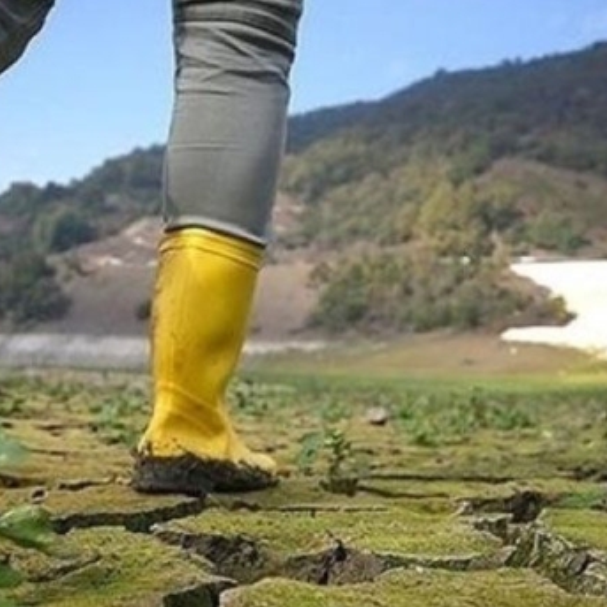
[request] dist the surface at [202, 216] to the yellow rubber boot at [200, 367]? (Unit: metres) Format: JSON
[reply] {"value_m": 0.17}
[request] From the camera, how far is the yellow rubber boot at [200, 367]? (Unit: metres) Format: JSON
[reply] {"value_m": 1.70}
[request] From this vantage point, how far off is the surface at [176, 317]? (Unit: metres) Format: JSON
[reply] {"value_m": 1.68}
[request] How far does the surface at [213, 22] lie from the point of view of this shot? (Unit: metres) Format: JSON
[reply] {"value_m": 1.64}
[request] In three-dimensional space, how far apart are the surface at [154, 476] and the surface at [213, 22]? (Unit: metres) Format: JSON
[reply] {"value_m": 0.52}
